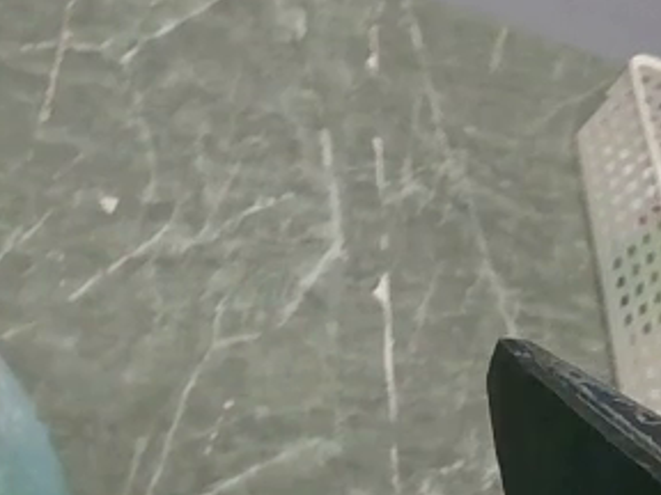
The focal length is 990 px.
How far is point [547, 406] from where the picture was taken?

Close to 0.125 m.

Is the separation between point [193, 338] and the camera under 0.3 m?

No.

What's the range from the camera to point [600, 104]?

It's roughly 0.828 m from the lens.

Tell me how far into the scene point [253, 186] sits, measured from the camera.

Somewhere near 0.622 m.

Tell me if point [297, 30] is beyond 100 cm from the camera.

No.

